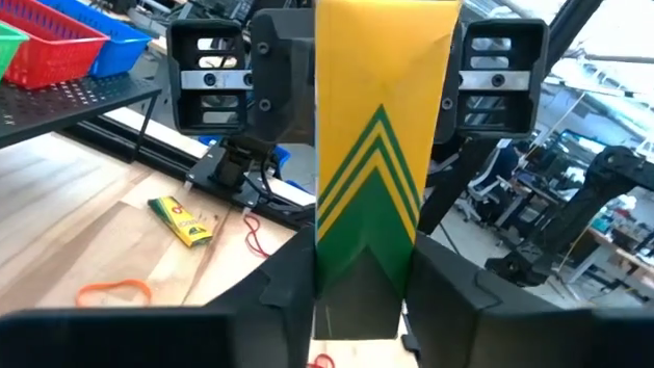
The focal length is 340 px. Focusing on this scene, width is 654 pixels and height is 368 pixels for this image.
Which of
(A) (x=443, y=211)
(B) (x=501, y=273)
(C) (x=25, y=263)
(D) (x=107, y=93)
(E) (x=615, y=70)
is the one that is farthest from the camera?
(E) (x=615, y=70)

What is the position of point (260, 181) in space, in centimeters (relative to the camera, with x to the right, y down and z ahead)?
(-13.3, -0.5, 67.6)

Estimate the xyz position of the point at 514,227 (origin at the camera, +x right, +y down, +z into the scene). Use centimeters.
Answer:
(240.1, 55.3, 427.9)

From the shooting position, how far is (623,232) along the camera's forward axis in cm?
395.9

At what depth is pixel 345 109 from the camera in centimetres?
7.5

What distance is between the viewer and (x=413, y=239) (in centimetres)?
8.8

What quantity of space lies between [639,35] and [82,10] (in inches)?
201.72

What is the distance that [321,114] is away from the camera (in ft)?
0.25

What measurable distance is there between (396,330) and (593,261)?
17.909 feet

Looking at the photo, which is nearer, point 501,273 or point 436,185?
point 436,185

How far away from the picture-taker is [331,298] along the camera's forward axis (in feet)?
0.31

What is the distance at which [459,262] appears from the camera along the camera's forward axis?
0.08 metres

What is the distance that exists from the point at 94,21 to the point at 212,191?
0.955 feet

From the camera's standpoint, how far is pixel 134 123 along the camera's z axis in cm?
63.6

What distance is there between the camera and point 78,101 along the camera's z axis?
35.5 cm

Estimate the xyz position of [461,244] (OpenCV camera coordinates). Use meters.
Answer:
(1.416, 0.642, 3.534)

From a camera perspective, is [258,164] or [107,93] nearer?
[107,93]

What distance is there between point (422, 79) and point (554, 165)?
16.471 ft

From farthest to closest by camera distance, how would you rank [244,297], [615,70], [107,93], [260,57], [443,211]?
[615,70] > [443,211] > [107,93] > [260,57] > [244,297]

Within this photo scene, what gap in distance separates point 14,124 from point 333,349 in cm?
39.9

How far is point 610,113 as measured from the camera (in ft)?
13.55

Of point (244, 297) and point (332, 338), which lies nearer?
point (244, 297)

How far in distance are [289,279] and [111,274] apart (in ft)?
1.22
